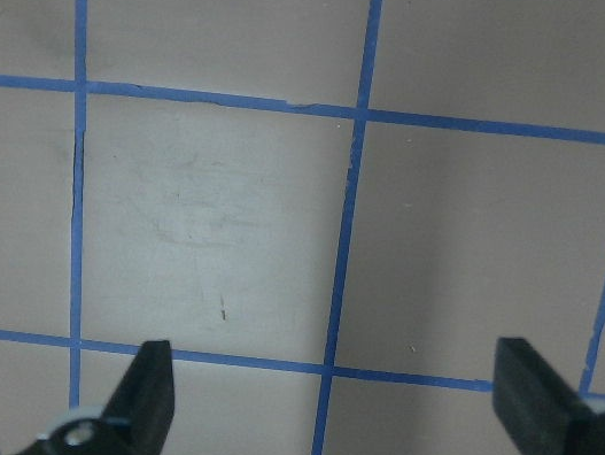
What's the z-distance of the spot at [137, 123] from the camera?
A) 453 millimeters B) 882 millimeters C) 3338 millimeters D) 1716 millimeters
A
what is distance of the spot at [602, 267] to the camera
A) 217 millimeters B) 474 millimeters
B
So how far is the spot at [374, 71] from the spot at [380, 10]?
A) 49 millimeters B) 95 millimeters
A
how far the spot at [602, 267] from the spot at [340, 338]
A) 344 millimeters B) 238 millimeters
B
